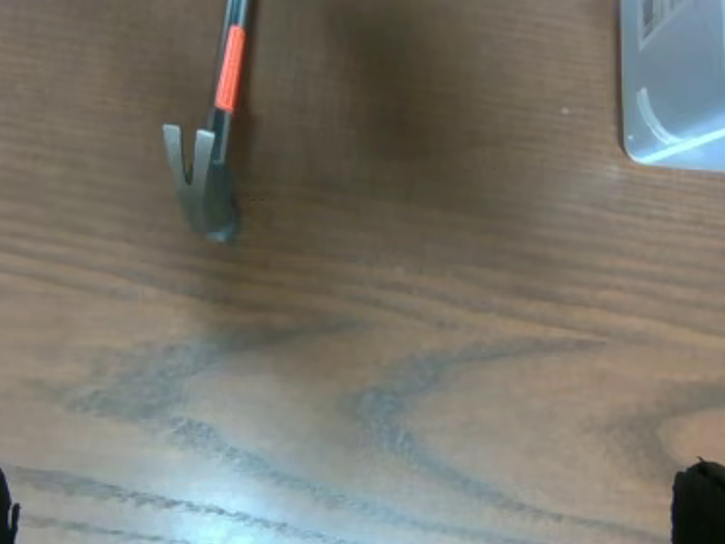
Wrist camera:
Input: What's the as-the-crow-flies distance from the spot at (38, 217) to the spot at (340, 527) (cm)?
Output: approx. 17.1 centimetres
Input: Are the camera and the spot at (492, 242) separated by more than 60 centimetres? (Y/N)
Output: N
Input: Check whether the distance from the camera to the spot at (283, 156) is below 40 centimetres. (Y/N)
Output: Y
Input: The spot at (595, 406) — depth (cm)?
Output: approx. 26.2 centimetres
